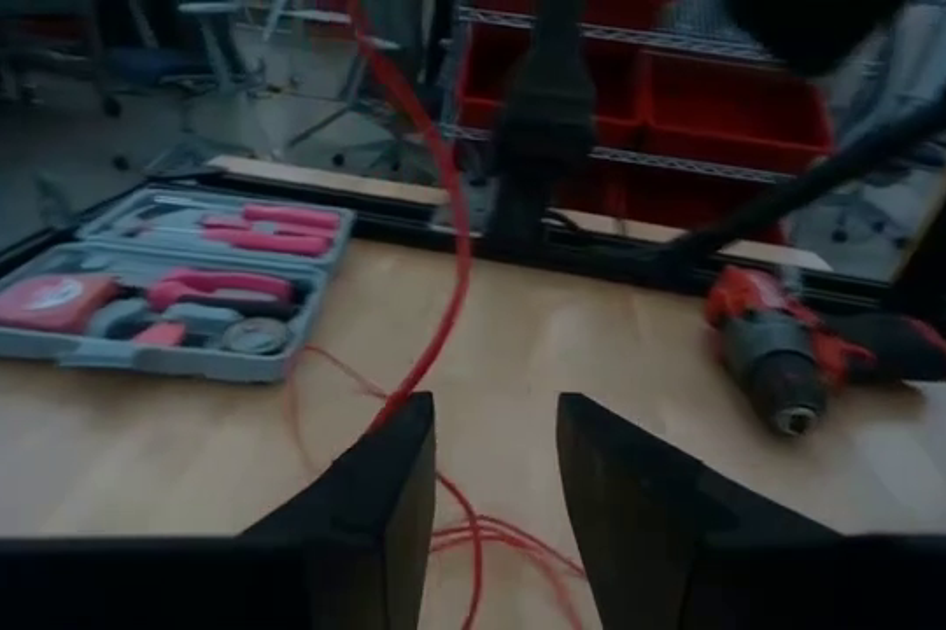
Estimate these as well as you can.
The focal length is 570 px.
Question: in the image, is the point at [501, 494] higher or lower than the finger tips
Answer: lower

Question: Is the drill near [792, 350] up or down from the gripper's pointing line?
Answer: down

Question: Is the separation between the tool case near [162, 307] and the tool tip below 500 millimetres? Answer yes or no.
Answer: yes

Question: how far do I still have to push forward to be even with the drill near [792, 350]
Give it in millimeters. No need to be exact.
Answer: 243 millimetres

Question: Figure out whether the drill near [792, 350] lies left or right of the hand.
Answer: right

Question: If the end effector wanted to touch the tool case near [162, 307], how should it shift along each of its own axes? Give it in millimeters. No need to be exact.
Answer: 204 millimetres left, 68 millimetres down, 268 millimetres forward

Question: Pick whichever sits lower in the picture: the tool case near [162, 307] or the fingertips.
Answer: the fingertips

